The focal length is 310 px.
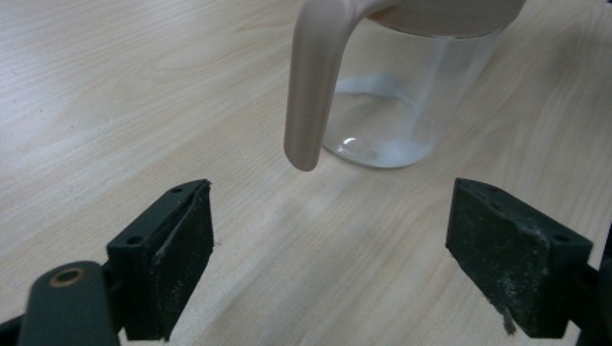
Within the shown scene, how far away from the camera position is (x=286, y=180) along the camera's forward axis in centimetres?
16.0

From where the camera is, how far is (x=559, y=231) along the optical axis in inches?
2.41

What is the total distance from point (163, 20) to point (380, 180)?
213mm

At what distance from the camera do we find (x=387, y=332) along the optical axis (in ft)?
0.390

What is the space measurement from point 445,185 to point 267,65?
0.140 metres

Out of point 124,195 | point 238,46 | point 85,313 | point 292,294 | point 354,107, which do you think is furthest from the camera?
point 238,46

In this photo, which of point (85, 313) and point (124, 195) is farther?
point (124, 195)

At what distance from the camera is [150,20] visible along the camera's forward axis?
24.5 centimetres

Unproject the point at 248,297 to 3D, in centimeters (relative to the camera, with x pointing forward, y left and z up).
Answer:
(12.3, 2.3, -4.9)

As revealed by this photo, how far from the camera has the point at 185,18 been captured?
0.822 feet

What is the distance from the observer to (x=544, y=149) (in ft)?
0.613

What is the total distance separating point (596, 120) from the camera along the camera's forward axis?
20.7cm

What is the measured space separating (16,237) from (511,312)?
0.585 feet

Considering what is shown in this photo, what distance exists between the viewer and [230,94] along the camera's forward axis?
0.645ft

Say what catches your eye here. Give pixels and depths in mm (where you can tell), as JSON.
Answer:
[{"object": "clear jug", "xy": [403, 94]}, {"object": "beige handle", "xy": [311, 87], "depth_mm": 105}]

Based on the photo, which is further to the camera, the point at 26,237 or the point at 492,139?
the point at 492,139

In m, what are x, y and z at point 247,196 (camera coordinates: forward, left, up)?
(0.152, 0.028, -0.011)

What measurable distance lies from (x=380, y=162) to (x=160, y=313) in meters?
0.131
